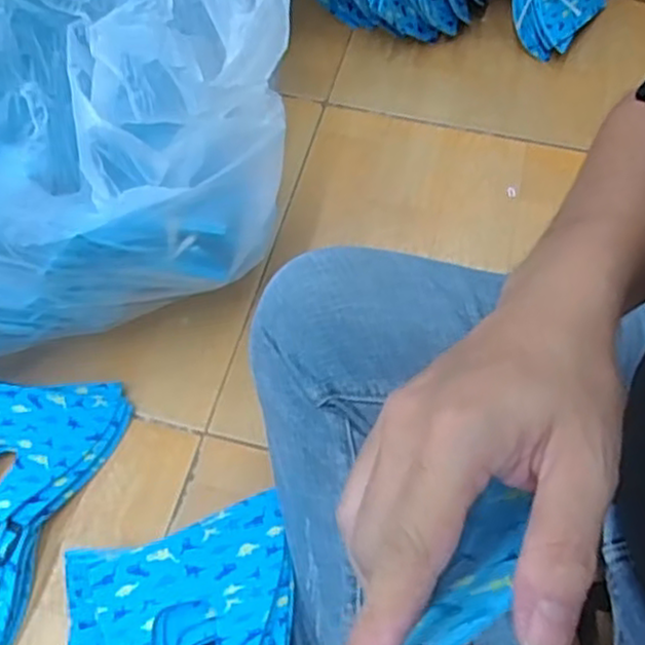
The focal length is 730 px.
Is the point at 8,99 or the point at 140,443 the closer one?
the point at 8,99

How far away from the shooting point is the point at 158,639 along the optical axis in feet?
1.759

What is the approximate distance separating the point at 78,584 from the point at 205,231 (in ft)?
0.912

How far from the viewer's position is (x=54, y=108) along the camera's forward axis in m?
0.595

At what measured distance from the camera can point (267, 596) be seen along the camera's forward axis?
0.547 meters

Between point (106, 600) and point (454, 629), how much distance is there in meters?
0.385

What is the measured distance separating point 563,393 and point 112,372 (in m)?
0.535

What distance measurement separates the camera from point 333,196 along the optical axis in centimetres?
77.5

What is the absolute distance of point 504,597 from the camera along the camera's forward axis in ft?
0.746

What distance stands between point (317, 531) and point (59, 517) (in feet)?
0.813

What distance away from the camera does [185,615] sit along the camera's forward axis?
54.5 cm

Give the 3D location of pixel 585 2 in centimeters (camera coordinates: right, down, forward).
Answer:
(31.9, -38.6, 82.5)

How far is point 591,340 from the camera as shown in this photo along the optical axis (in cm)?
25.3

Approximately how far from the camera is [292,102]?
2.714 feet

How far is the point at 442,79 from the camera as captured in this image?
84.0 centimetres

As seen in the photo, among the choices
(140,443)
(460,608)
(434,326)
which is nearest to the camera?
(460,608)

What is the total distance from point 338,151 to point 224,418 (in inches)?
12.57

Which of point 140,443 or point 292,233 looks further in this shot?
point 292,233

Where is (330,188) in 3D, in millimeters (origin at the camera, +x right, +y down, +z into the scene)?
(9, -146, 779)

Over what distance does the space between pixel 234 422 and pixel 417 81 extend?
1.475ft

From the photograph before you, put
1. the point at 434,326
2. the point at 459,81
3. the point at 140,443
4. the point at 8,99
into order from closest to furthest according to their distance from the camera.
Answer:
the point at 434,326 → the point at 8,99 → the point at 140,443 → the point at 459,81

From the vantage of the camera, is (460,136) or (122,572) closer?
(122,572)

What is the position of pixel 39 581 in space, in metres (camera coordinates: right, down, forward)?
(-0.225, 0.203, 0.637)
